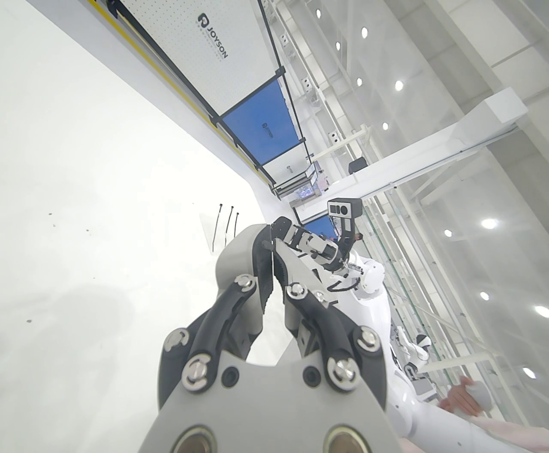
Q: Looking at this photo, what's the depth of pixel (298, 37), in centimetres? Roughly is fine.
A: 409 cm.
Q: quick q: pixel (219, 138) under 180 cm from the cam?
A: No.
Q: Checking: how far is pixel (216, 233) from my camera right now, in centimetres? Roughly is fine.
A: 41 cm.
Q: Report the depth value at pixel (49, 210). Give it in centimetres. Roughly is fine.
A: 17 cm.
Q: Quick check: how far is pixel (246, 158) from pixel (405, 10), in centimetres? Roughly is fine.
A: 290 cm.
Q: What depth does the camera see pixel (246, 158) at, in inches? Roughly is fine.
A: 114 in.
